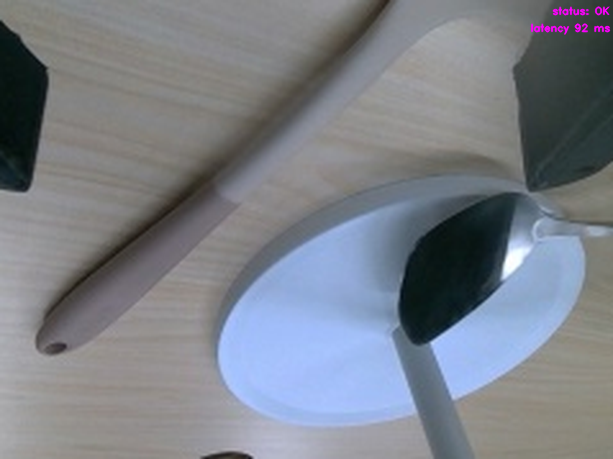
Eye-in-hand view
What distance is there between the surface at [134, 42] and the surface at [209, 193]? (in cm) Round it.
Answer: 6 cm
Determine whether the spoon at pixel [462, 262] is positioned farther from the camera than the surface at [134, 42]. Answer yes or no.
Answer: Yes
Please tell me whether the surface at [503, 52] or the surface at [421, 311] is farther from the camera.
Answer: The surface at [421, 311]
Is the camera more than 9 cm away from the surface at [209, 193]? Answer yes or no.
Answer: Yes
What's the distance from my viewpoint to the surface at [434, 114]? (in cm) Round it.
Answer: 22 cm
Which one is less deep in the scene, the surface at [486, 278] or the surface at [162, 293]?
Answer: The surface at [486, 278]
